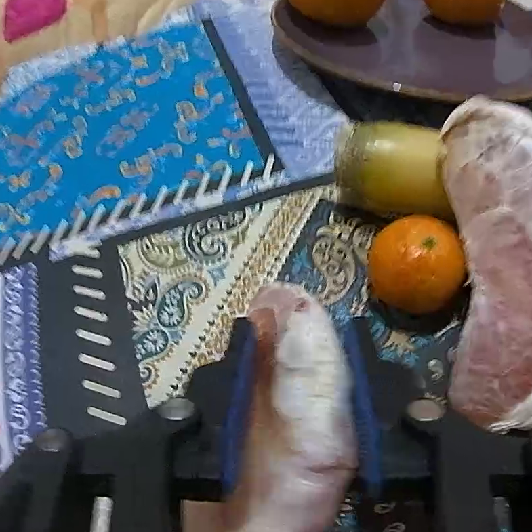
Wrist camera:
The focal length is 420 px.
Operator: If the peeled pomelo wedge started tipping sideways toward the loose orange at pixel (415, 265), which side of the peeled pomelo wedge, left or right as the camera sees it, would need a brace?
Robot: Left
Operator: Which of the peeled pomelo wedge or the loose orange at pixel (415, 265) would come nearer the other if slid leftward in the camera's view?
Robot: The peeled pomelo wedge
